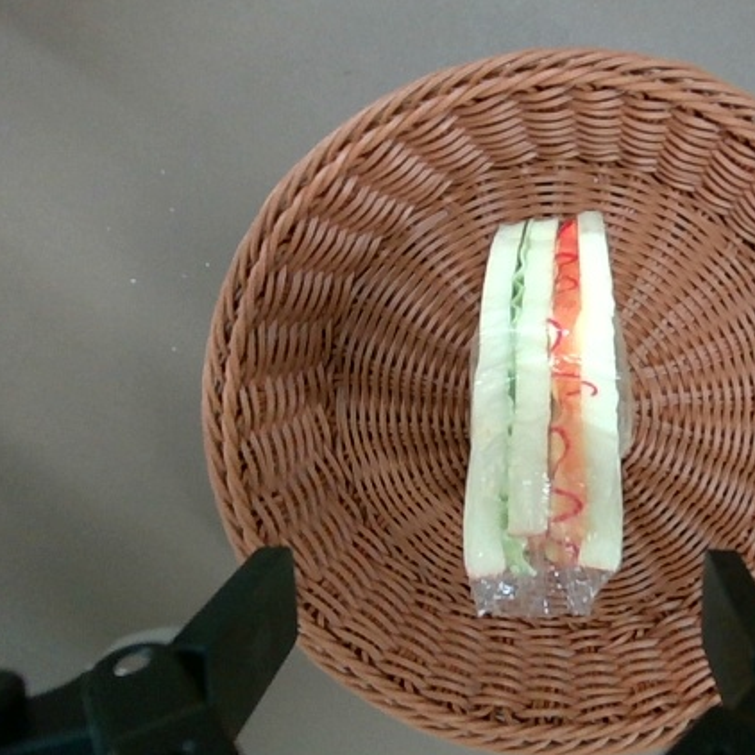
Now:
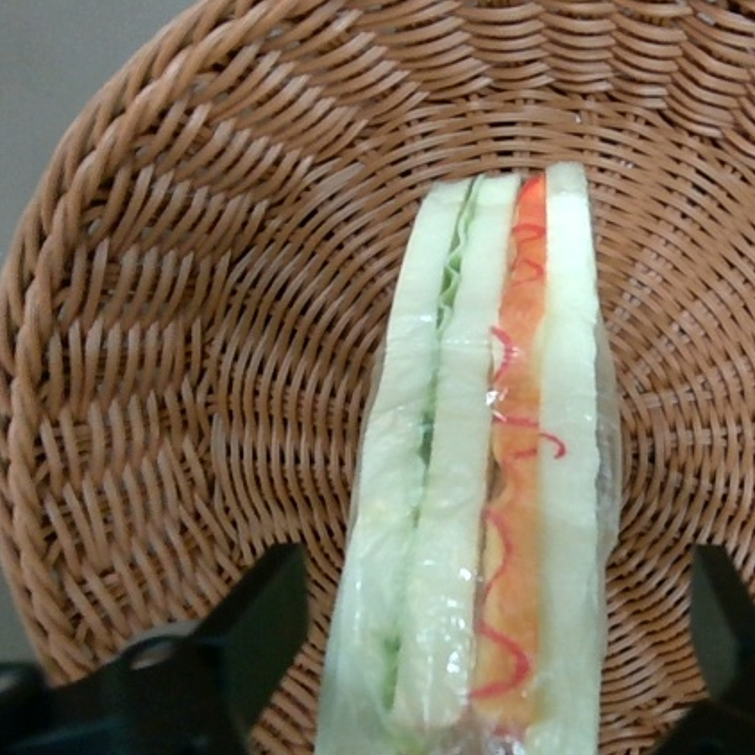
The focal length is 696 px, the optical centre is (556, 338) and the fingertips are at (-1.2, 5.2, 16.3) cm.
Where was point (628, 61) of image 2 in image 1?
[630, 143]
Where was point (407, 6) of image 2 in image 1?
[487, 113]
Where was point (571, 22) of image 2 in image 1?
[593, 120]
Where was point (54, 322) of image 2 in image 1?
[253, 320]
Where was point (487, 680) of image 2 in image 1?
[559, 513]
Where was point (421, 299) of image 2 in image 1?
[499, 302]
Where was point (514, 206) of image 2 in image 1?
[555, 241]
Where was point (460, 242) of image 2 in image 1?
[522, 265]
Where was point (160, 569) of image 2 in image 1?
[305, 496]
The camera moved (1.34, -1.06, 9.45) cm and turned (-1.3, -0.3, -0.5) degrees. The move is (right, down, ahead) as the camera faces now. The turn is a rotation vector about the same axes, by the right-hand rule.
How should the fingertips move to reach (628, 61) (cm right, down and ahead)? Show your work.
Same point in image 1: (630, 143)
Lens distortion: small
With the camera's turn undone = (630, 143) rotated by (1.3, 0.3, 0.5) degrees = (636, 126)
Shift in y = 126 − 61 = 65 px
Pixels from centre = 126 − 338 = -212 px
Depth = (focal length × move down − pixels from centre × move ahead) ÷ shift = (696 × (-1.06) − (-212) × 9.45) ÷ 65 = (-737.76 − (-2003.4)) ÷ 65 = 1265.64 ÷ 65 = 19.5 cm
Right of the camera = (x − centre x) × depth ÷ focal length = (628 − 556) × 19.5 ÷ 696 = 2.0 cm
Down from the camera = (y − centre y) × depth ÷ focal length = (61 − 338) × 19.5 ÷ 696 = -7.8 cm
Offset = (right, down, depth) − fingertips = (2.0, -7.8, 19.5) − (-1.2, 5.2, 16.3) = (3.2, -13.0, 3.2) cm
Between the fingers? no
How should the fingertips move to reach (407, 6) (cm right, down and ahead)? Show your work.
Same point in image 1: (487, 113)
Lens distortion: small
With the camera's turn undone = (487, 113) rotated by (1.3, 0.3, 0.5) degrees = (492, 95)
Shift in y = 95 − 6 = 89 px
Pixels from centre = 95 − 338 = -243 px
Depth = (focal length × move down − pixels from centre × move ahead) ÷ shift = (696 × (-1.06) − (-243) × 9.45) ÷ 89 = (-737.76 − (-2296.35)) ÷ 89 = 1558.59 ÷ 89 = 17.5 cm
Right of the camera = (x − centre x) × depth ÷ focal length = (407 − 556) × 17.5 ÷ 696 = -3.7 cm
Down from the camera = (y − centre y) × depth ÷ focal length = (6 − 338) × 17.5 ÷ 696 = -8.3 cm
Offset = (right, down, depth) − fingertips = (-3.7, -8.3, 17.5) − (-1.2, 5.2, 16.3) = (-2.5, -13.5, 1.2) cm
Between the fingers? no
